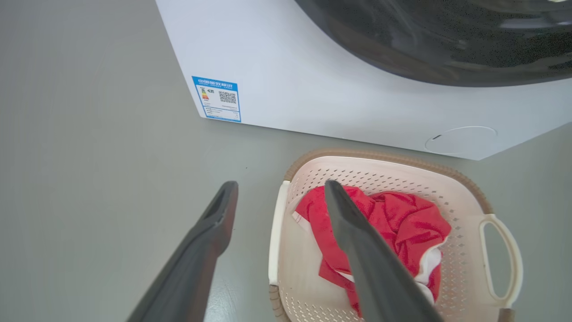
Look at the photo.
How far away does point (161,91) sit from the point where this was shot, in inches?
The camera is 18.0 in from point (161,91).
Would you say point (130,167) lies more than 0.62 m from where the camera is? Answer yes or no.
No
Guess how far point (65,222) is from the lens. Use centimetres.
The camera is 35.2 cm from point (65,222).
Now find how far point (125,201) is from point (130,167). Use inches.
Around 2.5 in.
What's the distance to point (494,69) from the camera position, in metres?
It's about 0.213 m away.
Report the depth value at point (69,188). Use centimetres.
It's roughly 37.3 cm from the lens.
